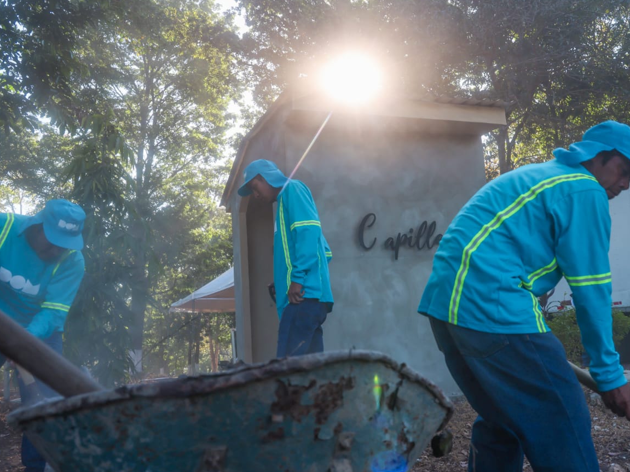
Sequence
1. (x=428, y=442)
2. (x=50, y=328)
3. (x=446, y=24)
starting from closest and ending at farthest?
1. (x=428, y=442)
2. (x=50, y=328)
3. (x=446, y=24)

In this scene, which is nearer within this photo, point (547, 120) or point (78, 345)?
point (78, 345)

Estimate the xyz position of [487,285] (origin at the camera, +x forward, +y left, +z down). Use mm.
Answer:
(2373, -674, 195)

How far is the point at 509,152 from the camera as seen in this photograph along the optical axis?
1691cm

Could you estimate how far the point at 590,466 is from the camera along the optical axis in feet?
7.14

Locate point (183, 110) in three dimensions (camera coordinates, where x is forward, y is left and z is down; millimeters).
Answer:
(28609, 5966, -5761)

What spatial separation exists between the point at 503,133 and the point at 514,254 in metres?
15.0

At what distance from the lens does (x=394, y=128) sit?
7.33 metres

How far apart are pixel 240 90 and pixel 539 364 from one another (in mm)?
19844

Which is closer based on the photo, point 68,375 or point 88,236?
point 68,375

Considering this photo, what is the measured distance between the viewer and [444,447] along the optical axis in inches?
82.1

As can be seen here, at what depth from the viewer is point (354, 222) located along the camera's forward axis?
717 centimetres

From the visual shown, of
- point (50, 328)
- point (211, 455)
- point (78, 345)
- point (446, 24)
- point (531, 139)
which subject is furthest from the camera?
point (531, 139)

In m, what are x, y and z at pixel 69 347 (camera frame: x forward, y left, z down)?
(7.86, 3.00, 1.36)

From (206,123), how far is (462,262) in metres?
27.7

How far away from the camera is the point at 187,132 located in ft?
94.9

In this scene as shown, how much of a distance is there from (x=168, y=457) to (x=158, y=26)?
689 inches

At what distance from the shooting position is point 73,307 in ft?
25.8

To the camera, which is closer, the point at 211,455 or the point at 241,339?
the point at 211,455

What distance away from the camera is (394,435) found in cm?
183

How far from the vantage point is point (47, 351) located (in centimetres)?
168

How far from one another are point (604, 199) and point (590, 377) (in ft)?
2.52

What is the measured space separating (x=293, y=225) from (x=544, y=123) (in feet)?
47.8
